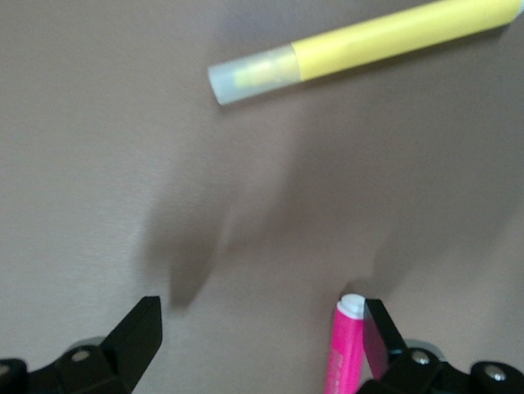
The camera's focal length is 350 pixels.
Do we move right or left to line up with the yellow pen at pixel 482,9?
Confirmed: right.
